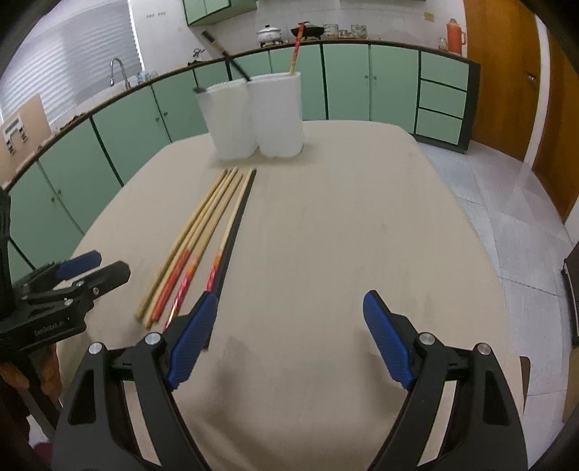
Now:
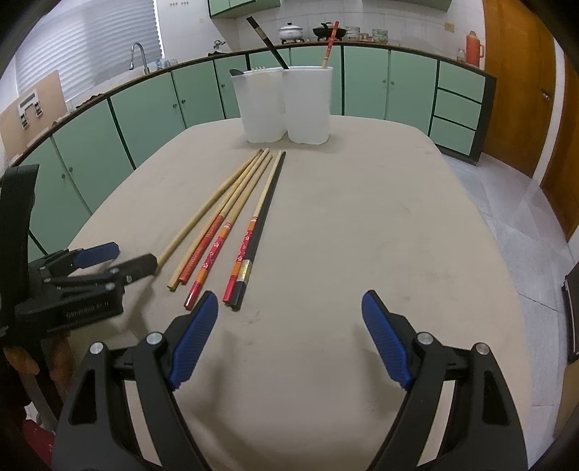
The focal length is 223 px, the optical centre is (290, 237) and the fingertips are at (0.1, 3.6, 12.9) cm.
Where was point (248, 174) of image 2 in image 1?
[215, 199]
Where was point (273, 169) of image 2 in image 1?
[242, 191]
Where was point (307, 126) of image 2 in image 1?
[278, 138]
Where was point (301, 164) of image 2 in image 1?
[272, 181]
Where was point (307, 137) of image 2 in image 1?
[280, 150]
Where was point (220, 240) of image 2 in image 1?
[188, 278]
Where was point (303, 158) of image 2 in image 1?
[275, 175]
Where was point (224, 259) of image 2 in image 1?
[192, 295]
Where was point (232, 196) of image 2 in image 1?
[199, 227]
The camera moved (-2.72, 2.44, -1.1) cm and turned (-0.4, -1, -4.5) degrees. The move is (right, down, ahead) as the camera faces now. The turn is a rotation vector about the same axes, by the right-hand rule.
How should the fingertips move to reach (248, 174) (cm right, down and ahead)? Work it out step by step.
Same point in image 1: (215, 199)
Lens distortion: small
Without the rotation = (215, 199) rotated by (0.4, 1, 4.5) degrees = (222, 192)
Disparity in x = 222 − 248 = -26 px
Pixels from centre = 222 − 290 = -68 px
Depth = (focal length × move right − pixels from centre × move ahead) ÷ disparity = (223 × (-2.72) − (-68) × (-1.1)) ÷ (-26) = (-606.56 − 74.8) ÷ (-26) = -681.36 ÷ (-26) = 26.2 cm
Right of the camera ≈ -5.2 cm
Down from the camera ≈ -7.7 cm
From the fingertips = (right, down, depth) − fingertips = (-5.2, -7.7, 26.2) − (0.1, 3.6, 12.9) = (-5.3, -11.3, 13.3) cm
Is that point where the fingertips would close? no
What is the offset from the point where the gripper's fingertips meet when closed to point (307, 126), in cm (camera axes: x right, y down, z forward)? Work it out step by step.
Same point in image 1: (278, 138)
Lens distortion: too large to triangulate
Depth by eye ≈ 30.4 cm
Right of the camera ≈ 2.4 cm
Down from the camera ≈ -16.7 cm
From the fingertips = (right, down, depth) − fingertips = (2.4, -16.7, 30.4) − (0.1, 3.6, 12.9) = (2.3, -20.3, 17.5) cm
Is that point where the fingertips would close? no
